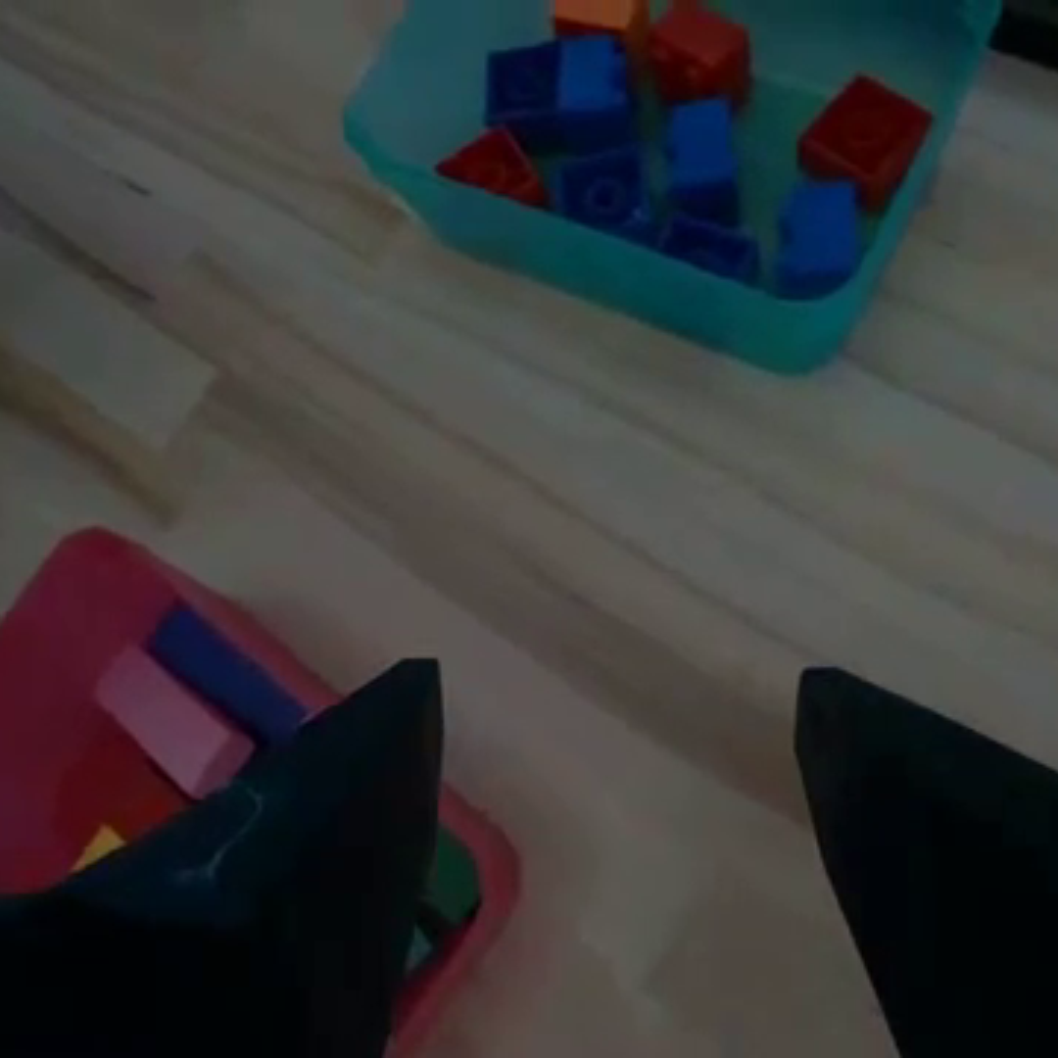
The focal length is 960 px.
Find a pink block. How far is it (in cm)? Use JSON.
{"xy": [195, 747], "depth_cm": 31.4}
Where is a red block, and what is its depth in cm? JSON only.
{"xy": [862, 142], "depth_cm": 32.2}
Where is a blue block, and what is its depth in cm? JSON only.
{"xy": [189, 648], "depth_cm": 34.0}
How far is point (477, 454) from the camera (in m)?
0.354
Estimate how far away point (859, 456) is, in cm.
31.8
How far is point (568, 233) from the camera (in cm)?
29.8
